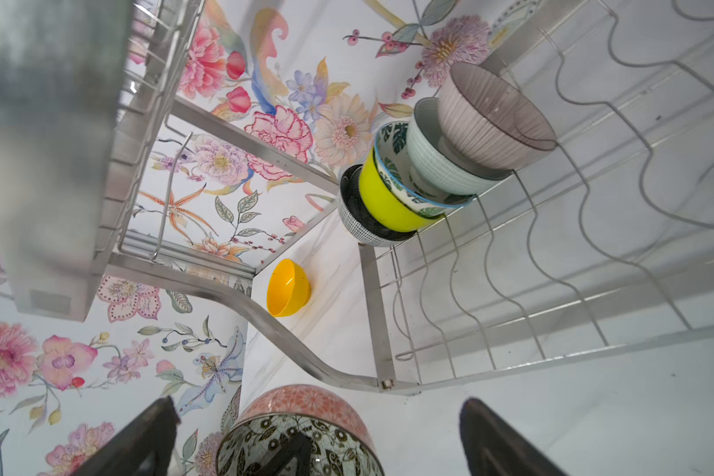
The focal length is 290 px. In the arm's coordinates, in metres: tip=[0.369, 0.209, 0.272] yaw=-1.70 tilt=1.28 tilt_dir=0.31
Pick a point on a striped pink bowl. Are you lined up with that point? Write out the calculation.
Striped pink bowl: at (495, 126)
Where the gripper would land if it went straight down: (594, 434)
Error right in the image ≈ 0.054 m (as if seen from straight overhead; perspective puts the point's pixel left of the landing spot)
Error up in the image ≈ 0.189 m
Image right, in the arm's axes = (cos(yaw), sin(yaw)) = (cos(-1.70), sin(-1.70)) = (-0.129, -0.992)
Image up, in the arm's axes = (-sin(yaw), cos(yaw)) = (0.992, -0.129)
Move = error right · image right + error up · image up = 0.054 · (-0.129, -0.992) + 0.189 · (0.992, -0.129) = (0.181, -0.078) m
Target = tip + move = (0.369, 0.209) + (0.181, -0.078) = (0.550, 0.131) m
Distance to move = √(0.181² + (-0.078)²) = 0.197 m
Lined up (within 0.02 m)? 0.197 ≥ 0.02, so no
